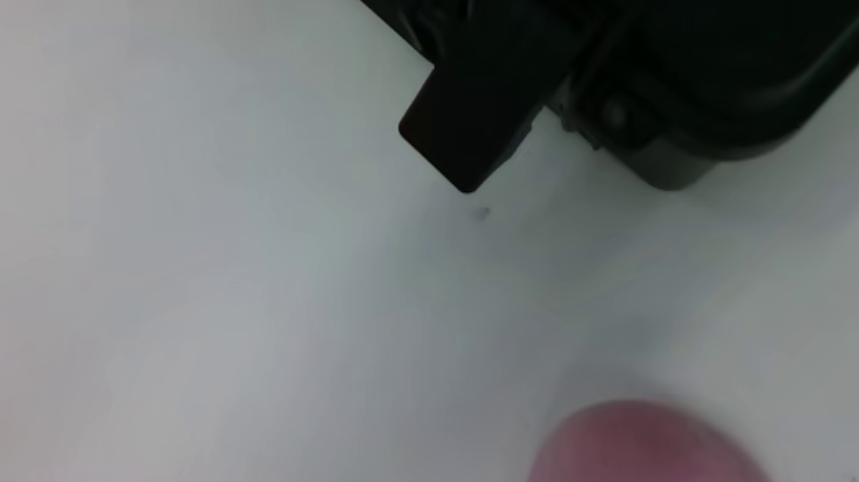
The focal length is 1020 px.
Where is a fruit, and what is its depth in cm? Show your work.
Position in the image: (649, 456)
Endpoints: (540, 448), (741, 448)
Span in the image = 741 − 540 = 201 px
Physical span ≈ 5.5 cm
Distance from the camera = focal length × physical span ÷ span in the image = 1020 × 5.5 ÷ 201 = 27.9 cm
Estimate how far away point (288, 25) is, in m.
0.346
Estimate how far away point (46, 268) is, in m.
0.342
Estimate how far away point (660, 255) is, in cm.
30.6
